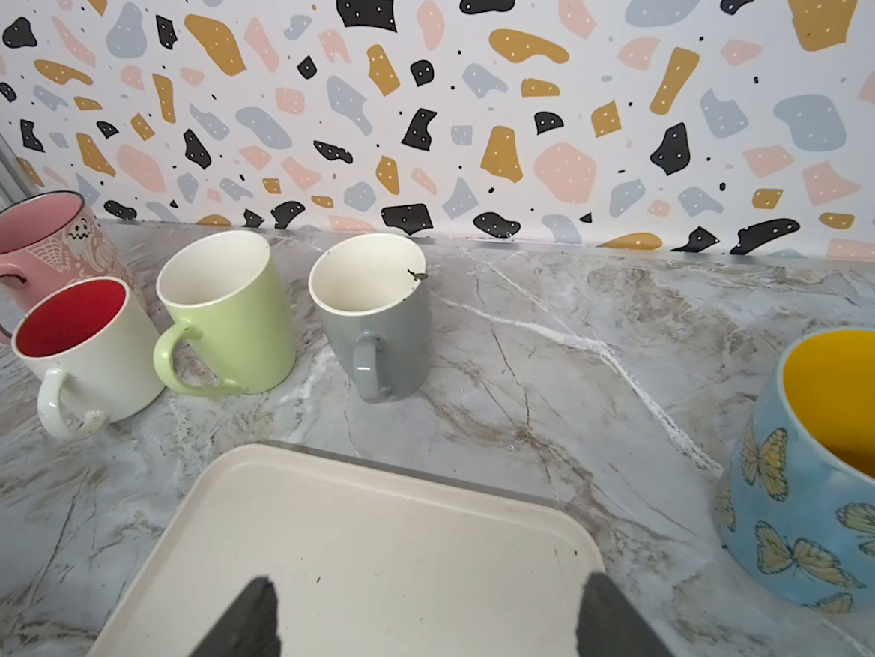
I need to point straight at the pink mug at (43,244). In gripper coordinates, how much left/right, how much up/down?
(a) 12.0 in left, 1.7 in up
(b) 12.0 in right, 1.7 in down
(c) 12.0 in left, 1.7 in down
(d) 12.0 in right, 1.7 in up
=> (c) 12.0 in left, 1.7 in down
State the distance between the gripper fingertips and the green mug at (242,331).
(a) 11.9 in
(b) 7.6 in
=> (a) 11.9 in
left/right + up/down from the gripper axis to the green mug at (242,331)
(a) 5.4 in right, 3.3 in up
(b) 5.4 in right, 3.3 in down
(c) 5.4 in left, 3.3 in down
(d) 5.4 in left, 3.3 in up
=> (c) 5.4 in left, 3.3 in down
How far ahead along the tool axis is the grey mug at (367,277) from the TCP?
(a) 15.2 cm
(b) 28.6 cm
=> (b) 28.6 cm
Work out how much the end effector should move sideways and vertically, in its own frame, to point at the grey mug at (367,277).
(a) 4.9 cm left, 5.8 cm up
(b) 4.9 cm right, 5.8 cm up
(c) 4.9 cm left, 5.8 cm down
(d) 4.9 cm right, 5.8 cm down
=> (c) 4.9 cm left, 5.8 cm down
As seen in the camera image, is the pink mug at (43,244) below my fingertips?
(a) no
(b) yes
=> (a) no
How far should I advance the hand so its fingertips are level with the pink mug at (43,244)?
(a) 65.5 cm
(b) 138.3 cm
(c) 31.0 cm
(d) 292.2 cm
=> (c) 31.0 cm
